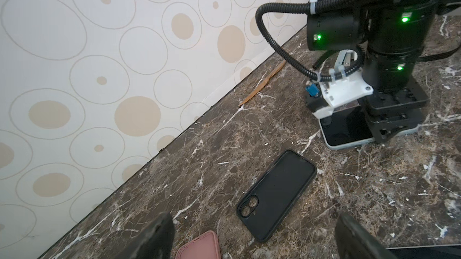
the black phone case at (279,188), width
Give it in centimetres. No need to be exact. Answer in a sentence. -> To grasp the black phone case at (279,188), the gripper must open about 8 cm.
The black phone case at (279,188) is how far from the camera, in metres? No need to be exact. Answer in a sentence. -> The camera sees the black phone case at (279,188) at a depth of 0.32 m.
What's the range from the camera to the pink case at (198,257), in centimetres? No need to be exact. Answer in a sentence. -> The camera sees the pink case at (198,257) at a depth of 29 cm.
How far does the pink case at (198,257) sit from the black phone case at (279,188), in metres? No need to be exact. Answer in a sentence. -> The Euclidean distance from the black phone case at (279,188) to the pink case at (198,257) measures 0.17 m.
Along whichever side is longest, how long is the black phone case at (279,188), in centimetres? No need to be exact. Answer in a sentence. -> The longest visible dimension of the black phone case at (279,188) is 15 cm.
